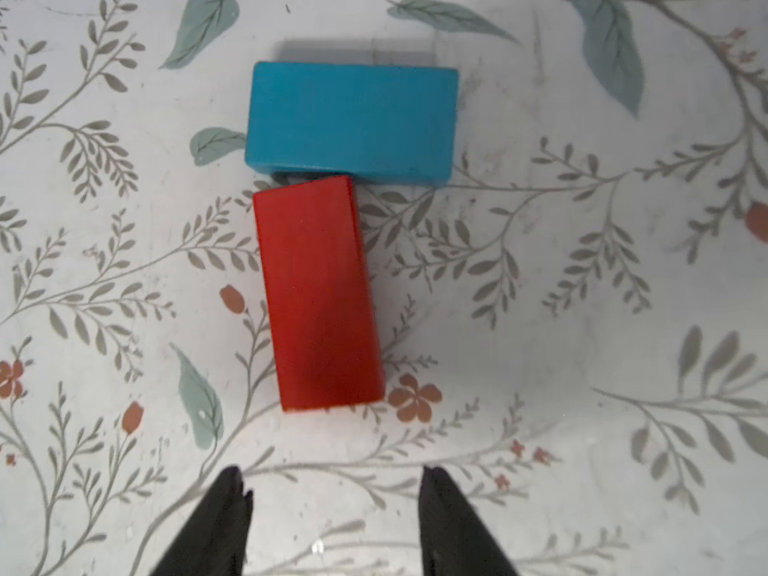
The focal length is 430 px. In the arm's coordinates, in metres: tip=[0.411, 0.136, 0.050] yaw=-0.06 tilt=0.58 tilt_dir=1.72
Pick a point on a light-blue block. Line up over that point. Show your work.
Light-blue block: at (349, 119)
Spot straight below the gripper: (356, 433)
Gap right in the image ≈ 0.000 m
Gap up in the image ≈ 0.086 m
Image right, in the arm's axes = (cos(yaw), sin(yaw)) = (cos(-0.06), sin(-0.06)) = (0.998, -0.060)
Image up, in the arm's axes = (-sin(yaw), cos(yaw)) = (0.060, 0.998)
Move = gap right × image right + gap up × image up = 0.000 × (0.998, -0.060) + 0.086 × (0.060, 0.998) = (0.005, 0.086) m
Target = tip + move = (0.411, 0.136) + (0.005, 0.086) = (0.416, 0.222) m
Length of the move = √(0.005² + 0.086²) = 0.086 m
Lined up before the move (within 0.02 m)? 0.086 ≥ 0.02, so no
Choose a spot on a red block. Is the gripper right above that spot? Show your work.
Red block: at (323, 328)
Spot straight below the gripper: (356, 433)
Gap right in the image ≈ -0.008 m
Gap up in the image ≈ 0.032 m
Image right, in the arm's axes = (cos(yaw), sin(yaw)) = (cos(-0.06), sin(-0.06)) = (0.998, -0.060)
Image up, in the arm's axes = (-sin(yaw), cos(yaw)) = (0.060, 0.998)
Move = gap right × image right + gap up × image up = -0.008 × (0.998, -0.060) + 0.032 × (0.060, 0.998) = (-0.006, 0.032) m
Target = tip + move = (0.411, 0.136) + (-0.006, 0.032) = (0.405, 0.168) m
Length of the move = √((-0.006)² + 0.032²) = 0.033 m
Lined up (within 0.02 m)? 0.033 ≥ 0.02, so no
